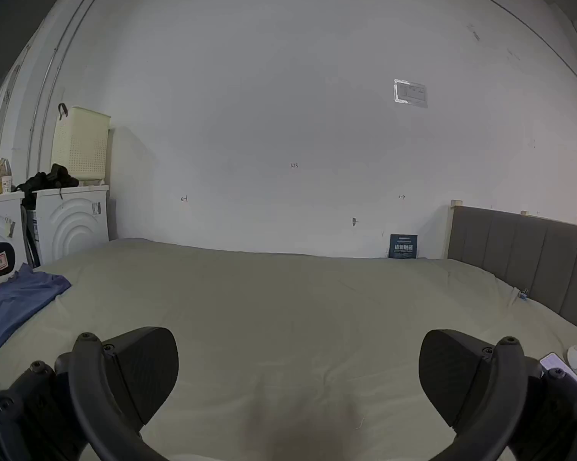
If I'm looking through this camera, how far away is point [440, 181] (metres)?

~1.033 metres.

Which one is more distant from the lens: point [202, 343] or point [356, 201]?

Point [356, 201].

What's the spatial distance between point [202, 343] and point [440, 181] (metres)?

~1.346 metres.

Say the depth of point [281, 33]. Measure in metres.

~0.958 metres.

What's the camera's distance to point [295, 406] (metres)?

~0.266 metres.

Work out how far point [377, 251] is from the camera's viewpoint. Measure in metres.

~1.136 metres.

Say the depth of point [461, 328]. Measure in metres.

~0.399 metres.

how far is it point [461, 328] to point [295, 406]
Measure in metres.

~0.449 metres.

